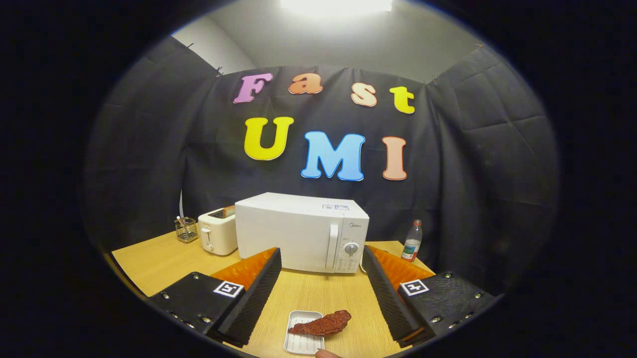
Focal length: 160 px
The spot at [294, 99] is at a depth of 87.8 cm.
In this image, the depth of the spot at [423, 172] is roughly 84.3 cm.
Along the camera's viewing axis, the spot at [370, 74] is 90.3 cm out.
The spot at [408, 183] appears at a camera distance of 86.6 cm.
The image puts the spot at [184, 163] at a depth of 77.3 cm.
Of the spot at [349, 131] and the spot at [351, 243], the more remote from the camera is the spot at [349, 131].
From the spot at [349, 131] to the spot at [408, 183] it is 49.2 cm.
